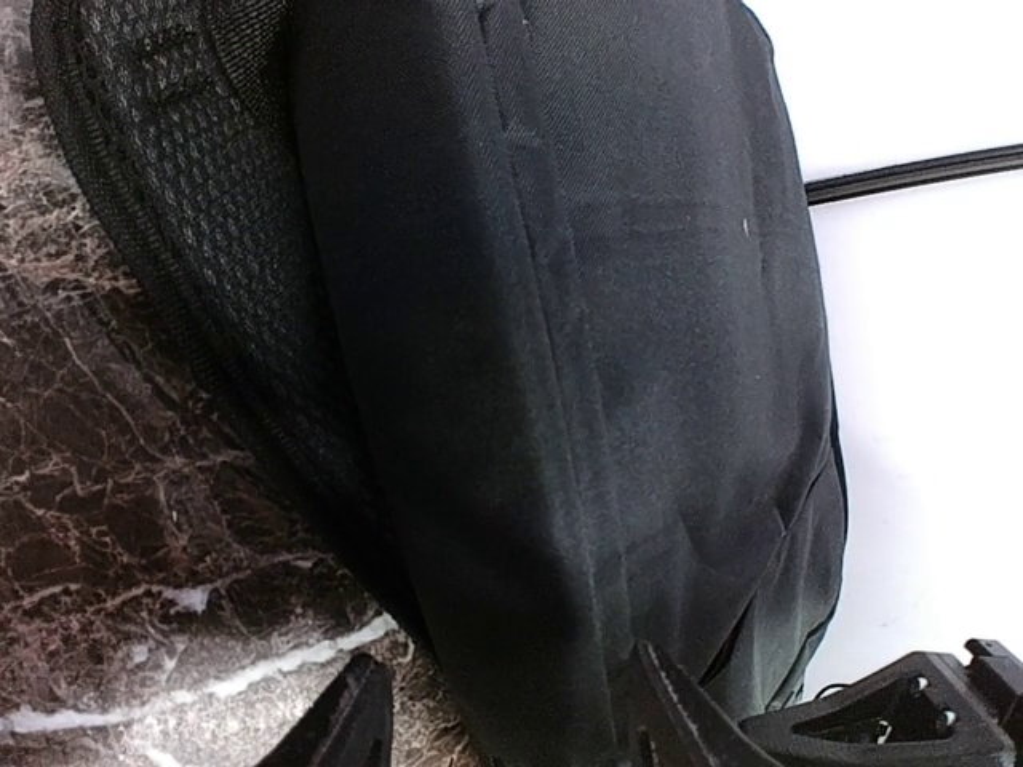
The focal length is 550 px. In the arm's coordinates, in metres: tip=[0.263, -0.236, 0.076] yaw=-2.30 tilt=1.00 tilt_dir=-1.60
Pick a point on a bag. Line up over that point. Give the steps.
Bag: pixel (477, 256)
Going straight down, the gripper lands at: (321, 612)
Offset right in the picture ~ -0.011 m (measured in the arm's xy plane; from this camera angle, the point appears right of the landing spot)
Offset up in the picture ~ 0.076 m
Picture right, in the arm's axes = (cos(yaw), sin(yaw)) = (cos(-2.30), sin(-2.30)) = (-0.666, -0.746)
Picture up, in the arm's axes = (-sin(yaw), cos(yaw)) = (0.746, -0.666)
Move = offset right * picture right + offset up * picture up = -0.011 * (-0.666, -0.746) + 0.076 * (0.746, -0.666) = (0.064, -0.042) m
Goal = tip + move = (0.263, -0.236) + (0.064, -0.042) = (0.327, -0.278) m
Distance to move = sqrt(0.064**2 + (-0.042)**2) = 0.077 m
Lined up before the move (within 0.02 m)? 0.077 >= 0.02, so no
